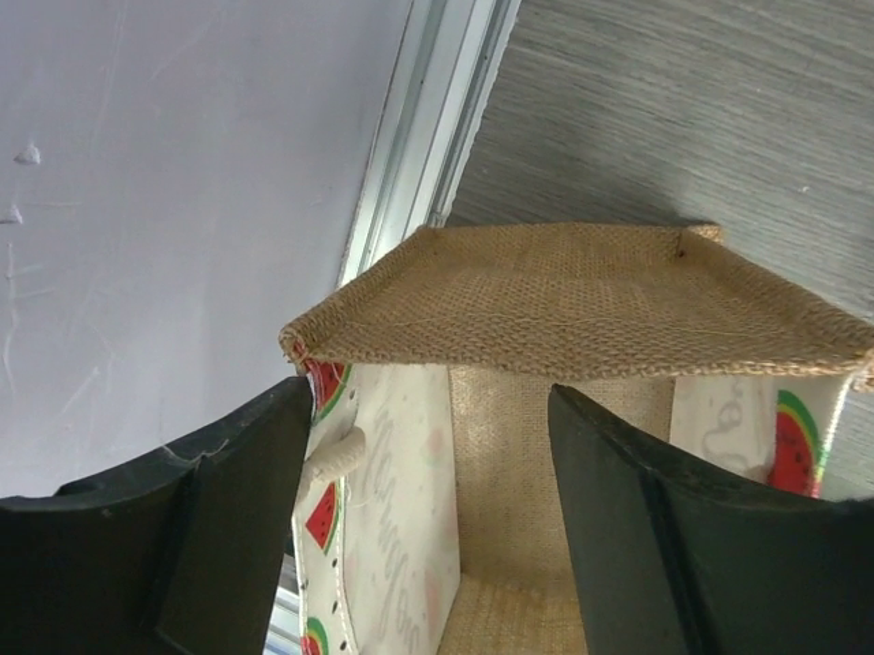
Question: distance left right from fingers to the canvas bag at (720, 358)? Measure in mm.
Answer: 63 mm to the right

